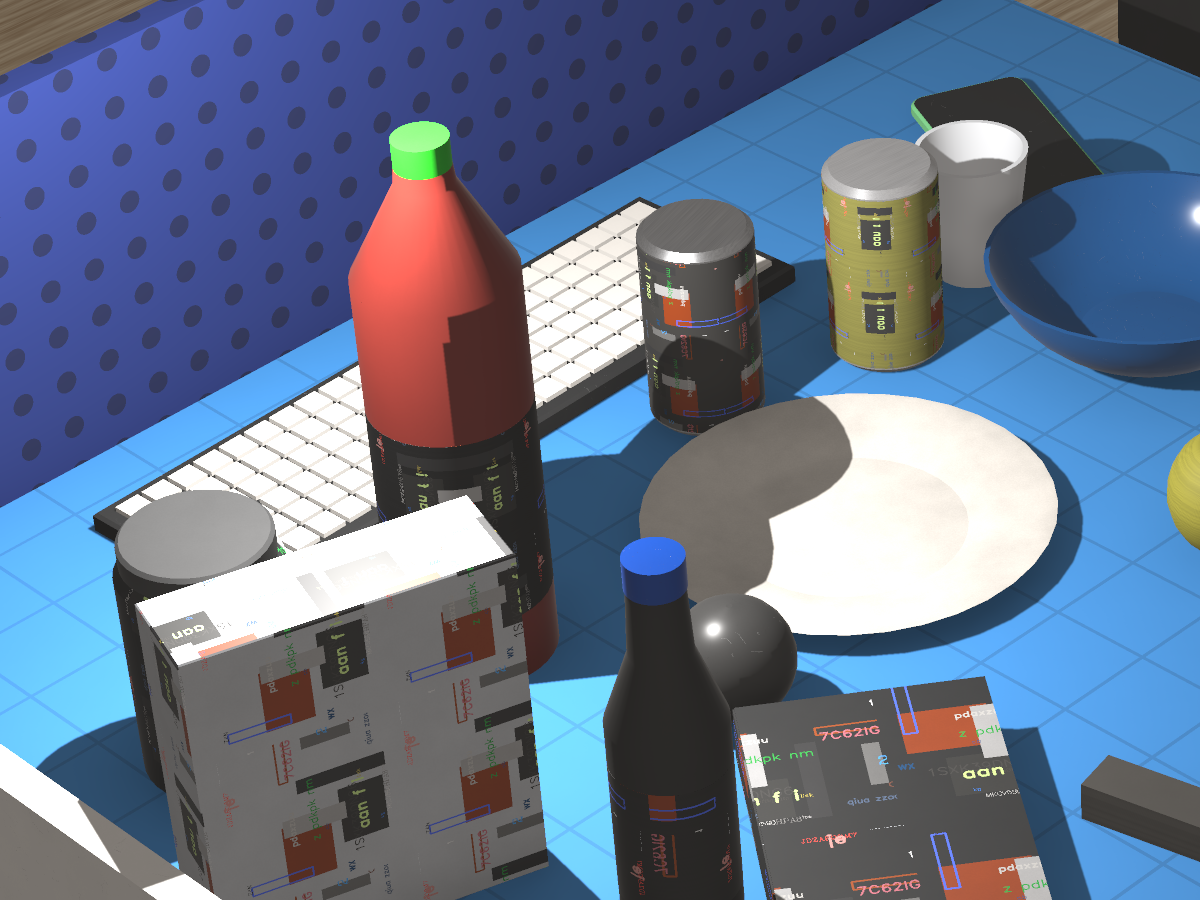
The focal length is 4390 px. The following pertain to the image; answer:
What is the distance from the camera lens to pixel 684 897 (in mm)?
2074

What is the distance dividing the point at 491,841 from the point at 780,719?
16.6 centimetres

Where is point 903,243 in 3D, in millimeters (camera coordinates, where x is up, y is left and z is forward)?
(116, -171, 2476)

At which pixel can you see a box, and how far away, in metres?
(351,717), 2.081 metres

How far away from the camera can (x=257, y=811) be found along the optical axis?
6.840 feet

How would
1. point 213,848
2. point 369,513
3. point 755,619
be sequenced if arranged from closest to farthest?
point 213,848 < point 755,619 < point 369,513

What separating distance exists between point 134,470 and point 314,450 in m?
0.109

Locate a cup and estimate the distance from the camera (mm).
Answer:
(974, 190), 2547 mm

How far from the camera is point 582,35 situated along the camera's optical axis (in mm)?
2672

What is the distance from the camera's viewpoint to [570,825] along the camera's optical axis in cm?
220.9

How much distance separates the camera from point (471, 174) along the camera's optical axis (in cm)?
265.2

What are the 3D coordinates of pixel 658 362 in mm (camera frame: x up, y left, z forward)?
(49, -33, 2469)

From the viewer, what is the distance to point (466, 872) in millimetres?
2161

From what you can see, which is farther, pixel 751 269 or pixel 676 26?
pixel 676 26

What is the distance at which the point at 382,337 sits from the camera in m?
2.195

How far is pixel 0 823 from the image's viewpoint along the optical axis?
6.867 ft

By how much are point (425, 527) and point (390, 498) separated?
0.161 metres

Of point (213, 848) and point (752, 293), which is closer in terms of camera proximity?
point (213, 848)

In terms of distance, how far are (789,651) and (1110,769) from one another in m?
0.178
